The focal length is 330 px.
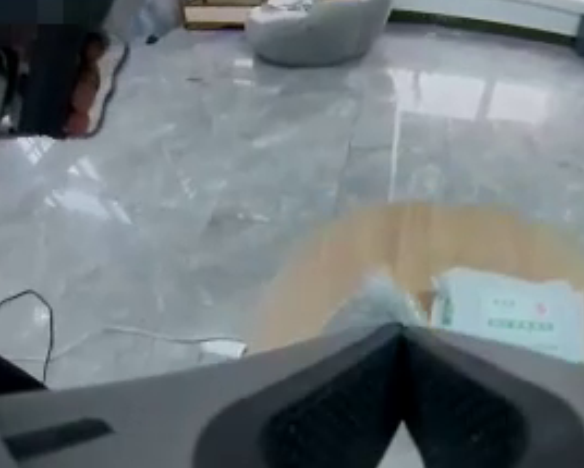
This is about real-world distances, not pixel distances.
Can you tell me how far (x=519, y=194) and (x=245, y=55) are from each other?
1.76 meters

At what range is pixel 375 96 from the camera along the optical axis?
1.49 metres

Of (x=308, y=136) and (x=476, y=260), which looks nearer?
(x=476, y=260)

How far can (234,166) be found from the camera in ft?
4.41

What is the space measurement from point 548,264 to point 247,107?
58.49 inches

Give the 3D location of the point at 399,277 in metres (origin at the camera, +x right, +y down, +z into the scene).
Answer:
(0.143, 0.063, 0.439)

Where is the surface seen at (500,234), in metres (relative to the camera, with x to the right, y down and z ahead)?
(0.307, 0.010, 0.430)

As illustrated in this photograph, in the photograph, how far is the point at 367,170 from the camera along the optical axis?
1.21 meters

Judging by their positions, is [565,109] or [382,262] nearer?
[382,262]

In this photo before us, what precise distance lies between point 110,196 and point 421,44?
1.93m

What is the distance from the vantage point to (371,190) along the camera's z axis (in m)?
1.15

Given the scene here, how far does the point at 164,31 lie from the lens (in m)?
2.35

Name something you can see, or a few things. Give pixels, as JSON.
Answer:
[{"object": "small package", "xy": [362, 312]}]

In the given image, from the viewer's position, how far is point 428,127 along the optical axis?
1299 millimetres

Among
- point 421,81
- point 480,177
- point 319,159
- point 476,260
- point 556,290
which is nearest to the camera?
point 556,290

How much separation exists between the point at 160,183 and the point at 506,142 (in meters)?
1.46

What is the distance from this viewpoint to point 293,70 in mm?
1732

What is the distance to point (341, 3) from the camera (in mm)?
1409
